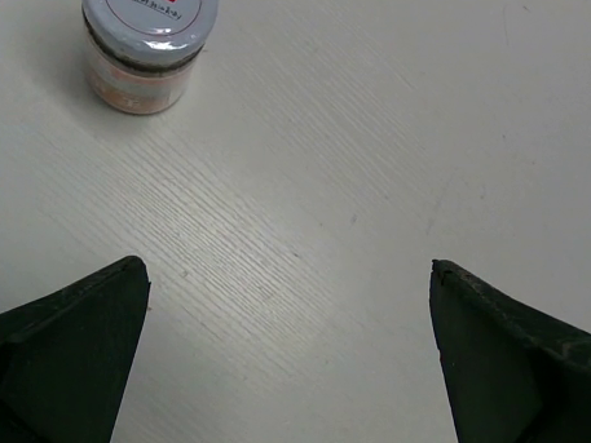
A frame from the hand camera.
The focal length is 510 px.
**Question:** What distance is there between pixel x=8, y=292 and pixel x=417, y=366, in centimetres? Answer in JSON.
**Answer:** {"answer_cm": 26.9}

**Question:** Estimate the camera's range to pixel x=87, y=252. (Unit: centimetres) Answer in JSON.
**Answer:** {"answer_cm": 29.6}

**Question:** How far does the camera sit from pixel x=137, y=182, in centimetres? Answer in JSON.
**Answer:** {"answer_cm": 31.1}

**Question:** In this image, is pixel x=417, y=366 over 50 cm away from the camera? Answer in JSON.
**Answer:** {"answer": false}

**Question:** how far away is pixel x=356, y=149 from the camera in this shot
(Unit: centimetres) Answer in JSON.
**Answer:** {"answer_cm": 37.0}

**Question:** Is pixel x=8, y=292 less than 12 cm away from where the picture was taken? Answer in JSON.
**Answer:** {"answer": false}

